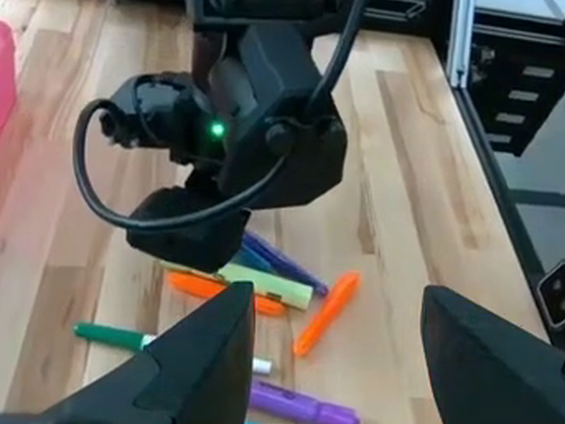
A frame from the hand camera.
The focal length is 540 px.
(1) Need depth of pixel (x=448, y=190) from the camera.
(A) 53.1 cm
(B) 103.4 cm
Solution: (A)
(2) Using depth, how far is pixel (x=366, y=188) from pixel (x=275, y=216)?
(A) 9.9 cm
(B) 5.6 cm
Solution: (A)
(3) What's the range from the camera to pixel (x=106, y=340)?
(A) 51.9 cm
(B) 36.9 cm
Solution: (B)
